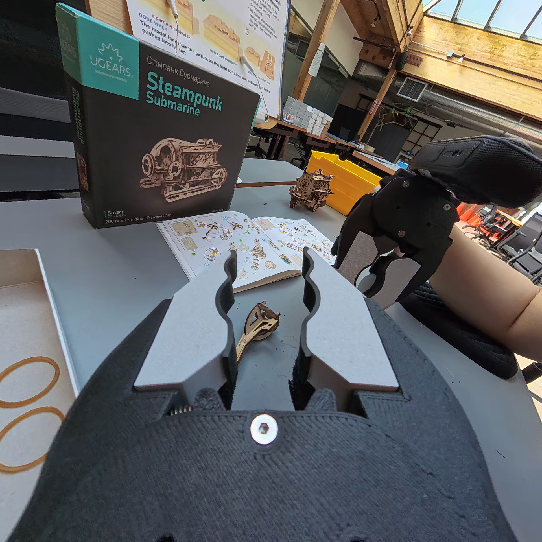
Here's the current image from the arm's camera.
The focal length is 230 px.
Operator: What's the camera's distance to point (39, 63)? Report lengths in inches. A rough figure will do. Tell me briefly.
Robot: 30 inches from the camera.
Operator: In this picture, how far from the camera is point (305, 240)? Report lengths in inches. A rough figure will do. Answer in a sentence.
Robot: The depth is 16 inches.
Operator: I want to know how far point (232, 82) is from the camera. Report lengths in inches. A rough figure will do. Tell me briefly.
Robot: About 10 inches.
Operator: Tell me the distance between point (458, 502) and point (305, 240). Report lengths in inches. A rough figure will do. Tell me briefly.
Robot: Estimated: 15 inches.
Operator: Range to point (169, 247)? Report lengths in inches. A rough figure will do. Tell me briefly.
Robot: About 11 inches.
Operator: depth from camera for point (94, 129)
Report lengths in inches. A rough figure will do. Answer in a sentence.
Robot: The camera is 8 inches from point (94, 129).
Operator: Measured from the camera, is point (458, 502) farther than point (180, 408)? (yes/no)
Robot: No
